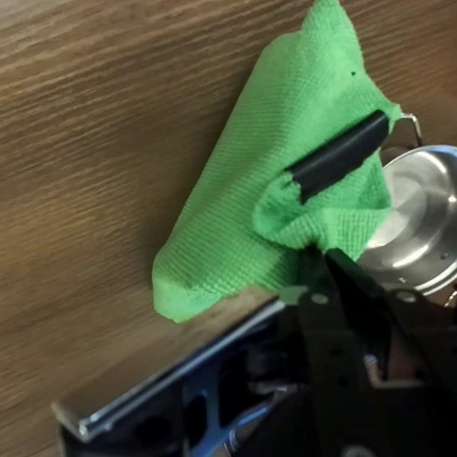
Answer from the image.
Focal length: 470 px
1. Which object, the black strip or the steel pot, has more distance to the camera?
The steel pot.
2. What's the range from the camera to the cloth?
0.173 m.
3. 0.033 m wide hole, the black strip pass or not
Yes.
